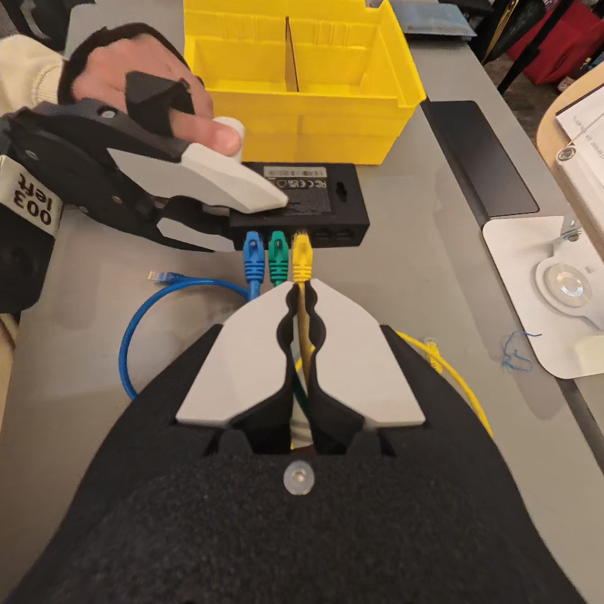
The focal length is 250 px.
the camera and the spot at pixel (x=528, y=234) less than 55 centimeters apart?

Yes

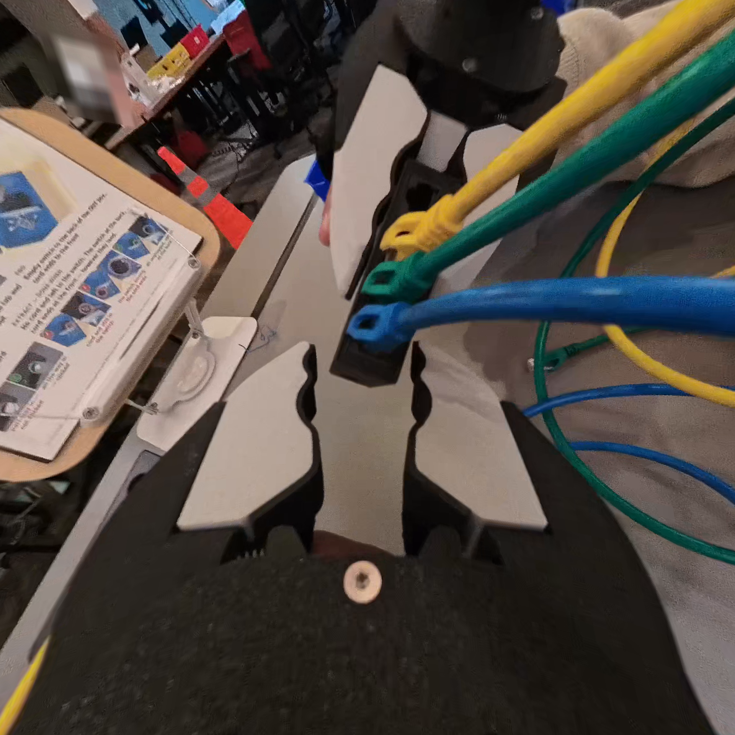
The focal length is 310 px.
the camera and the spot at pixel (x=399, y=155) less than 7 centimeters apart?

No

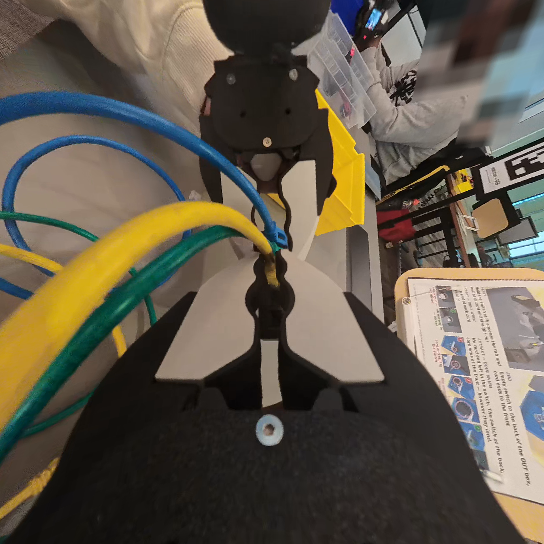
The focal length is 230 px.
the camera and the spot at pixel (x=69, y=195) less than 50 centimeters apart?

Yes

